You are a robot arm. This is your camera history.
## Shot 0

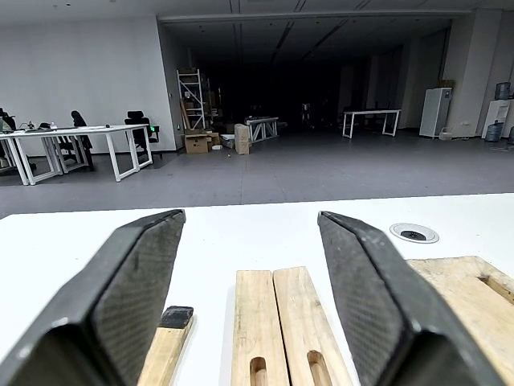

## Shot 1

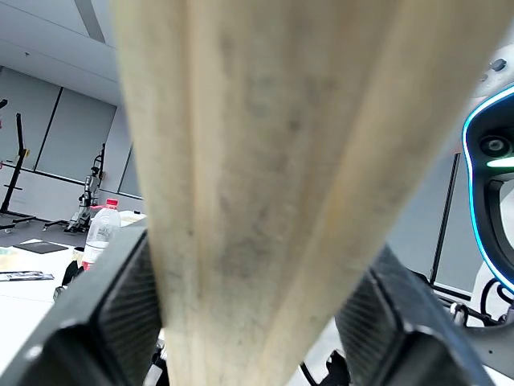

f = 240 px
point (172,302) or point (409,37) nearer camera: Point (409,37).
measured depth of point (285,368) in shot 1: 7.9cm.
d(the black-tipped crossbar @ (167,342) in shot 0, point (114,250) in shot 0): 15.8cm.
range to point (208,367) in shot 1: 8.1cm.
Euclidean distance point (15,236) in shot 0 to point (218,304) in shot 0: 37.5cm.
